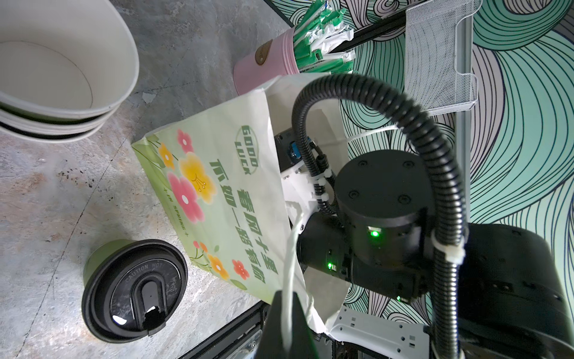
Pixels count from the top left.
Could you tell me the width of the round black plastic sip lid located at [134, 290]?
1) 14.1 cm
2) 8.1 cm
2
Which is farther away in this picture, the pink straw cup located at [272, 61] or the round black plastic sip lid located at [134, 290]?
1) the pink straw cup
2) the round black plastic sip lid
1
